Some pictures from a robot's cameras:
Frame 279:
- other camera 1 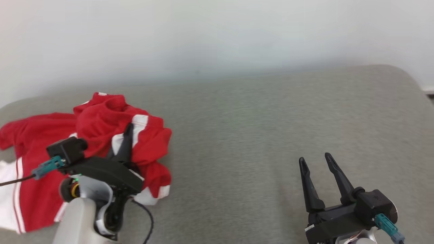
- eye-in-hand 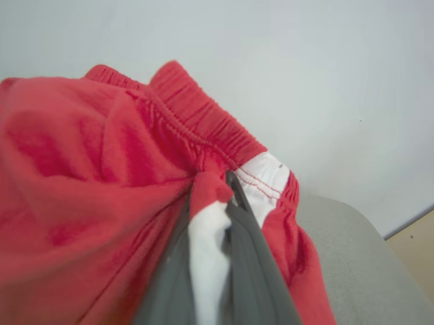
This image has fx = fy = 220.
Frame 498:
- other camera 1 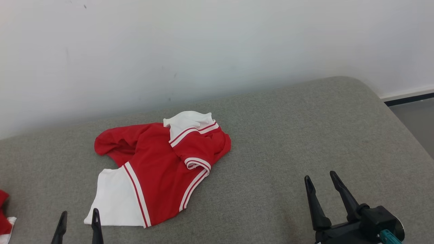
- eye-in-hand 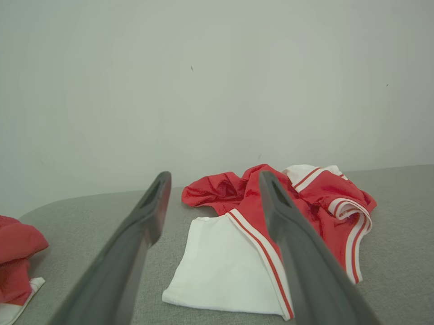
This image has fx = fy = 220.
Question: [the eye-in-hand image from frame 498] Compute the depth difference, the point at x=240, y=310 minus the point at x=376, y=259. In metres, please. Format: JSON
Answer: {"estimate_m": -0.057}

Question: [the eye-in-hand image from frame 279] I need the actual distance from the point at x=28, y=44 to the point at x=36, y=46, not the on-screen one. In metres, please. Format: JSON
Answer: {"estimate_m": 0.011}

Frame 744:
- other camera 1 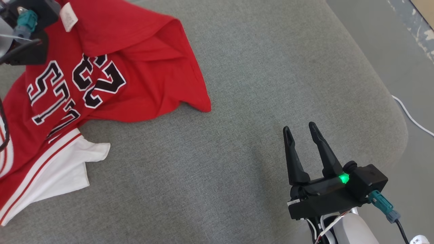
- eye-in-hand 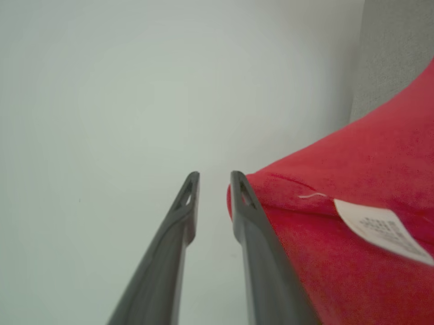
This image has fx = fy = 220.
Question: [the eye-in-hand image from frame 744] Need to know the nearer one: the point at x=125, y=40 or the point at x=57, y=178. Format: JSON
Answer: {"estimate": "point at x=57, y=178"}

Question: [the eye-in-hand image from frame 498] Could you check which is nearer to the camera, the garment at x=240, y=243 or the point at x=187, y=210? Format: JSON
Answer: {"estimate": "garment at x=240, y=243"}

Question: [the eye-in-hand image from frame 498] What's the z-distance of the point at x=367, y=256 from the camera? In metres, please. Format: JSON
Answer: {"estimate_m": 0.280}

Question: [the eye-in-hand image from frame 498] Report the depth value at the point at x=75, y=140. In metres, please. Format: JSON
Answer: {"estimate_m": 0.567}

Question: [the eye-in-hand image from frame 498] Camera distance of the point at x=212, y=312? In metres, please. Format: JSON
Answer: {"estimate_m": 0.221}

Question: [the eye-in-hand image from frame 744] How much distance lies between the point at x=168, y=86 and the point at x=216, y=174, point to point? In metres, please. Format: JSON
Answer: {"estimate_m": 0.141}

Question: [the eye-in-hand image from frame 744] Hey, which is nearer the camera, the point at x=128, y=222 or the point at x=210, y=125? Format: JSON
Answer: {"estimate": "point at x=128, y=222"}

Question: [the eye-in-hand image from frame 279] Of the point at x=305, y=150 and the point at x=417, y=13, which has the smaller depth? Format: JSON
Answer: {"estimate": "point at x=417, y=13"}

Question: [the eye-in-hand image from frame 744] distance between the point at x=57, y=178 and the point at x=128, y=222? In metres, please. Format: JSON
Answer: {"estimate_m": 0.092}

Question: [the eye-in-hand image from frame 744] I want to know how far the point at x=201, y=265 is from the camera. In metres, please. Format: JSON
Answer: {"estimate_m": 0.294}

